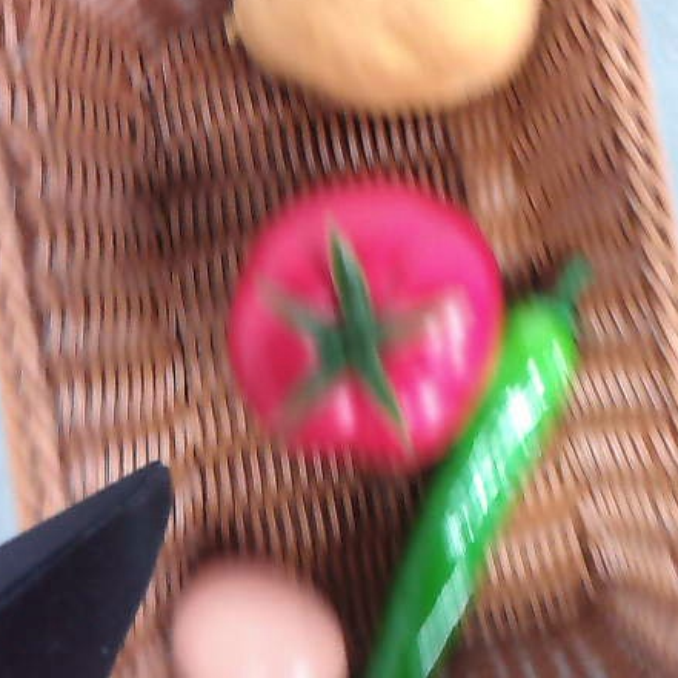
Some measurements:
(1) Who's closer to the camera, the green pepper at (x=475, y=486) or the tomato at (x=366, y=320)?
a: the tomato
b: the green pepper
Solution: a
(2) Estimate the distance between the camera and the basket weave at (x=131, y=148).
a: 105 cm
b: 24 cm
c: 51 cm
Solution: b
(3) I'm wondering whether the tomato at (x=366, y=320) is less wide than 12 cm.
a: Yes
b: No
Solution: a
